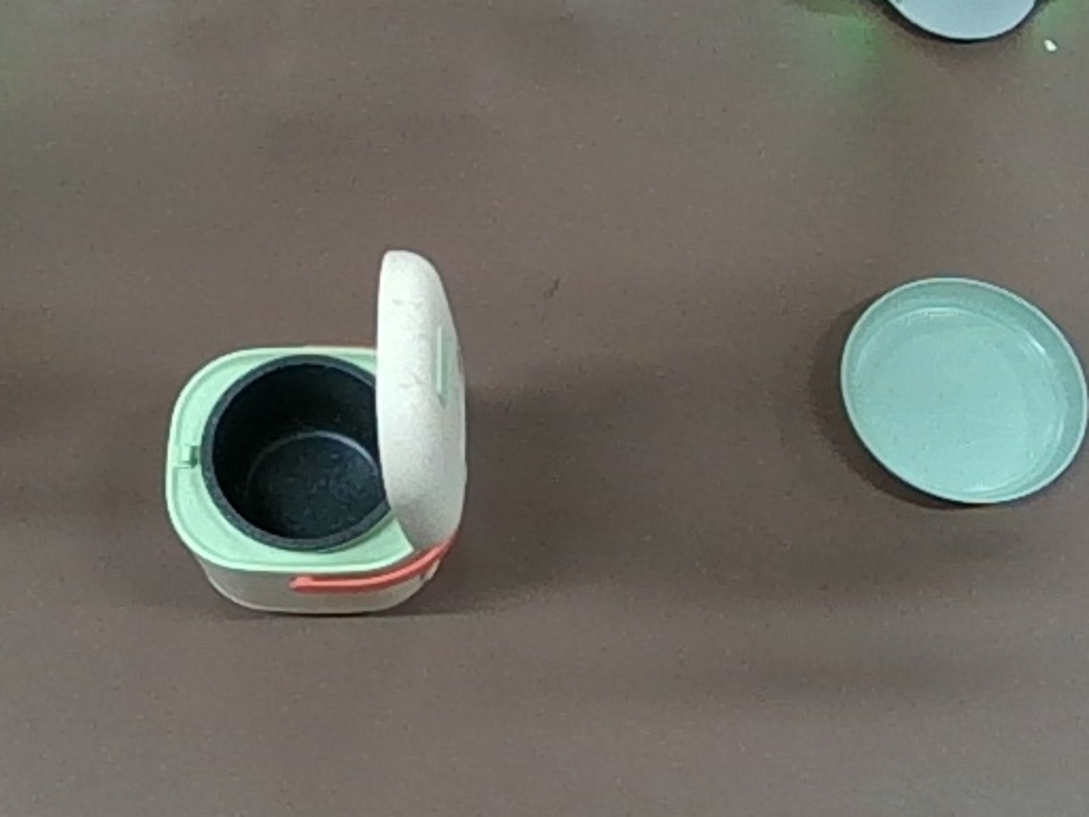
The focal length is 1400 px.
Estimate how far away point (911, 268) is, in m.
1.192
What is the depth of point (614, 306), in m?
1.185
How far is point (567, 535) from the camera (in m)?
1.115
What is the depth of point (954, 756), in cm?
104.9
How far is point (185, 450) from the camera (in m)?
0.971
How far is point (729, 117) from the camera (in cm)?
125.4
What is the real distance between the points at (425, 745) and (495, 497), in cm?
20.7
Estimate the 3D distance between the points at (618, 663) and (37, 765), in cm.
45.2
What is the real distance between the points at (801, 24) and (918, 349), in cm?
34.0
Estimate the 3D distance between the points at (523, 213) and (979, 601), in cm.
49.2
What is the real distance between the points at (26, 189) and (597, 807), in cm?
71.5
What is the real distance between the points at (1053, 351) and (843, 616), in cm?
28.9
